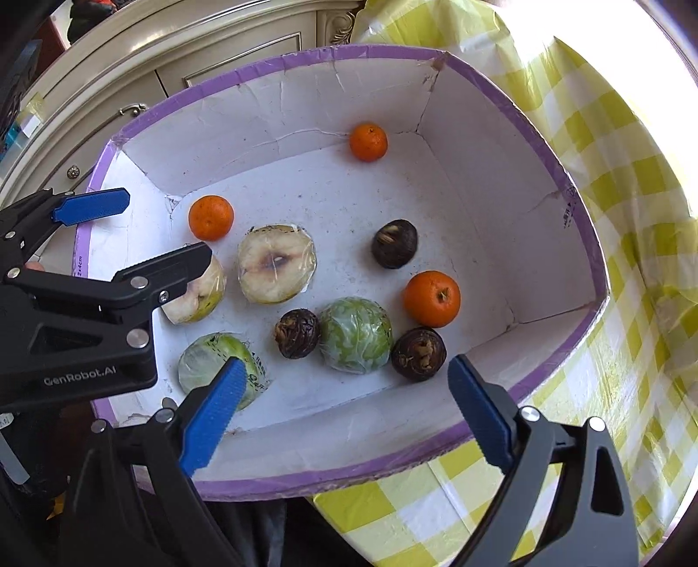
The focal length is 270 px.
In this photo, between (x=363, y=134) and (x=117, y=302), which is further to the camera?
(x=363, y=134)

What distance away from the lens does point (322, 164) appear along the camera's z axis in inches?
9.85

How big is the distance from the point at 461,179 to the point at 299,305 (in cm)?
19.7

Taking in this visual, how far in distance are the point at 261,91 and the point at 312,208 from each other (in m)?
0.12

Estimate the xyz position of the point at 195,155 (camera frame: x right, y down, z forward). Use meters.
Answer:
(-0.141, -0.121, 0.197)

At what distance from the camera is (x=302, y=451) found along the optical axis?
0.12m

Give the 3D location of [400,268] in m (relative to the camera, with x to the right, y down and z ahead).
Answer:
(0.045, -0.016, 0.228)

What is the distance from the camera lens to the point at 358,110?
0.719ft

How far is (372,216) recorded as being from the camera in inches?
9.40

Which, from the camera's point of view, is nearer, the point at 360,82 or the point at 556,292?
the point at 556,292

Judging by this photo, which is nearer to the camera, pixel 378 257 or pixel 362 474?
pixel 362 474

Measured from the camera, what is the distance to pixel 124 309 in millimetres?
69

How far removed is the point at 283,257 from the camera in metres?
0.19

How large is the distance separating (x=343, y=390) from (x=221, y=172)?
0.24 m

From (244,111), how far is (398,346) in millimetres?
230

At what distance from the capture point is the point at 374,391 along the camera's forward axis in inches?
8.02

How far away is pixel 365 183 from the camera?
9.71 inches
